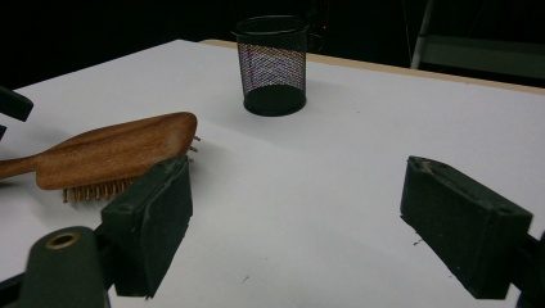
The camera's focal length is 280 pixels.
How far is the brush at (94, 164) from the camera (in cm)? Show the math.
Actual span ≈ 12.6 cm
Endpoints: (37, 184), (195, 132)
Apparent span = √((195 − 37)² + (184 − 132)²) = 166 px
Depth = focal length × actual span ÷ apparent span = 280 × 12.6 ÷ 166 = 21.3 cm
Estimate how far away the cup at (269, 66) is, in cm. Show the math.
Actual span ≈ 7.6 cm
Endpoints: (239, 66), (305, 66)
Apparent span = 305 − 239 = 66 px
Depth = focal length × actual span ÷ apparent span = 280 × 7.6 ÷ 66 = 32.2 cm
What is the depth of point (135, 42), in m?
1.415
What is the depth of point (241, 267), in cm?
18.2
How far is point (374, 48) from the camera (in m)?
1.938
